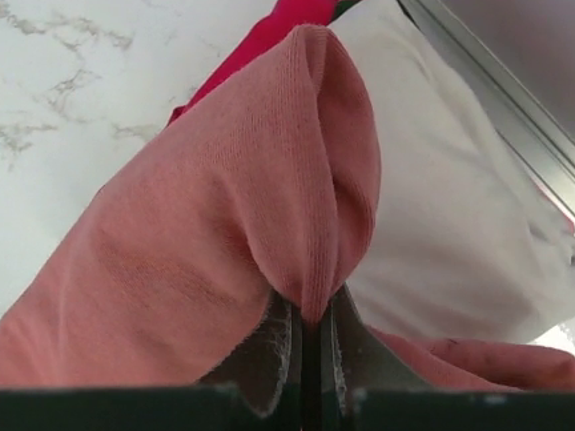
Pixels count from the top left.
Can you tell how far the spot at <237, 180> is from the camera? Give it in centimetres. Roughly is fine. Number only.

11

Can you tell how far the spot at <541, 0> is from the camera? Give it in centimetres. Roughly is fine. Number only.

24

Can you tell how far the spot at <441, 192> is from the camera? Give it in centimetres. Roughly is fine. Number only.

25

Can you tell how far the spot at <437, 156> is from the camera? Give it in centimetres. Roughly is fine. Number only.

25

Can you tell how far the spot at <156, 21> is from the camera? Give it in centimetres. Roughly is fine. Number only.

42

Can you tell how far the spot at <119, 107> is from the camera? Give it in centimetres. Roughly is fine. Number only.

43

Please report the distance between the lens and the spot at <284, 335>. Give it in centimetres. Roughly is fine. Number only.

10

